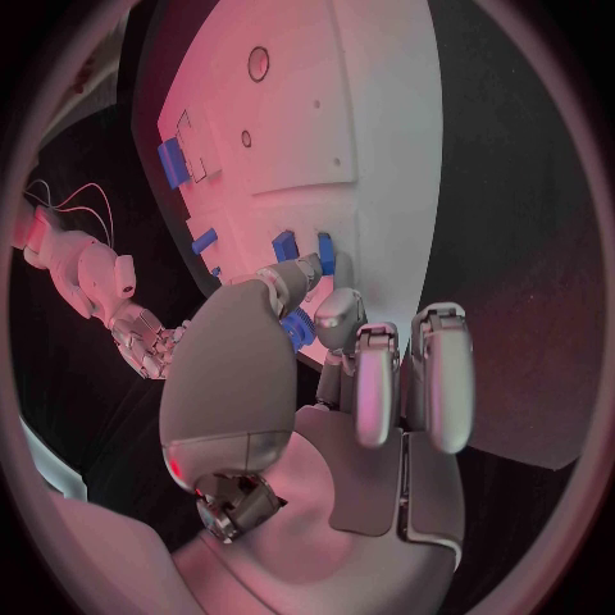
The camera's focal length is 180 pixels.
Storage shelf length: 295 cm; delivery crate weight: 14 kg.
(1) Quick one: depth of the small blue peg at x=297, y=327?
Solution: Depth: 0.228 metres.
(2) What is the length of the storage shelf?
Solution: 295 cm
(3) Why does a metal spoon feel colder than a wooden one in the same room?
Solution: Metal conducts heat away from your hand faster than wood does.
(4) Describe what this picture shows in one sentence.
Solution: A grey robot hand reaches toward a pale board holding several blue parts, with another robot arm and hand off to the left, all under pinkish light.
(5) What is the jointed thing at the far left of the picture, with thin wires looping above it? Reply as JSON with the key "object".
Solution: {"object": "robot arm"}
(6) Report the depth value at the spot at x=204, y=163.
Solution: Depth: 0.142 metres.
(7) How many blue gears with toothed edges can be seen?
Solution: There is one blue gear.
